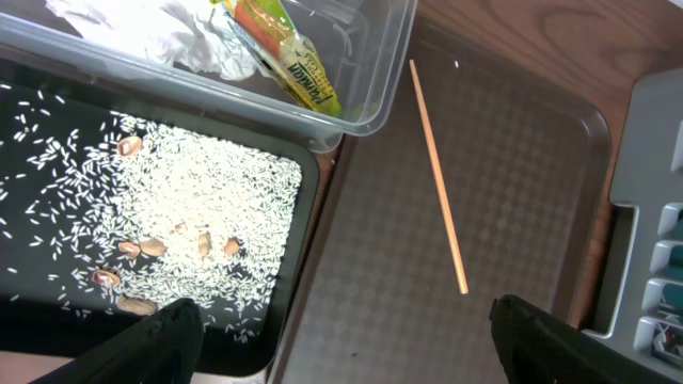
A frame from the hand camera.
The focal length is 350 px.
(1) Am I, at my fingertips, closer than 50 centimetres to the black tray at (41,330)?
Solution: Yes.
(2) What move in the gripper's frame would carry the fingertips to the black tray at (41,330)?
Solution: 22.7 centimetres left; 13.4 centimetres down; 11.4 centimetres forward.
